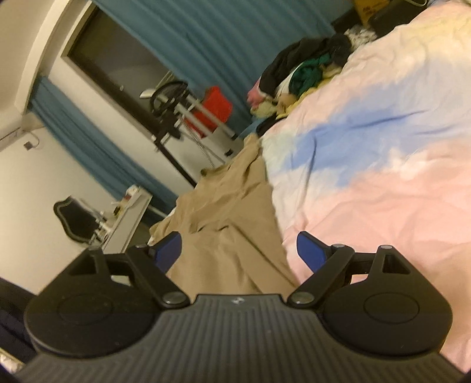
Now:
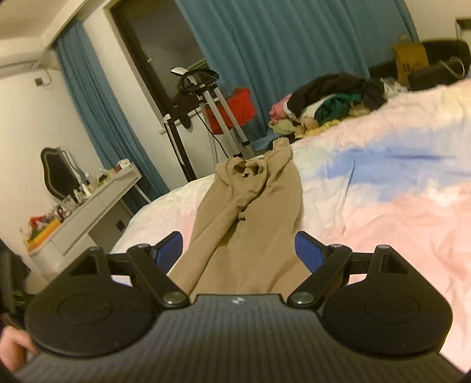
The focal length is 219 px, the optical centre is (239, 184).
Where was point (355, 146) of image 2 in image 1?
[317, 124]
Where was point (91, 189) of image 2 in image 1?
[110, 224]
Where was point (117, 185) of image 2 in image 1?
[131, 212]
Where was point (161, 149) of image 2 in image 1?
[161, 165]
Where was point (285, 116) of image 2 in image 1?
[262, 99]
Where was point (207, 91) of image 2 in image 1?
[178, 104]
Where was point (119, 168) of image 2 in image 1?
[129, 196]
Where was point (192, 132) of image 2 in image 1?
[184, 141]
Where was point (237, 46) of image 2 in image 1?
[196, 47]
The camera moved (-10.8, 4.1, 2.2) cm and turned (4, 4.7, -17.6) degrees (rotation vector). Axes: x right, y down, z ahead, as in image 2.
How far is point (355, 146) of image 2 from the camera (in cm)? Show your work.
Match in image 1: (317, 124)
Lens distortion: too large to triangulate
Depth by eye ≈ 45.8 cm
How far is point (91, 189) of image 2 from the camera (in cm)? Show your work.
Match in image 1: (110, 224)
Lens distortion: too large to triangulate
Depth by eye ≈ 156.0 cm
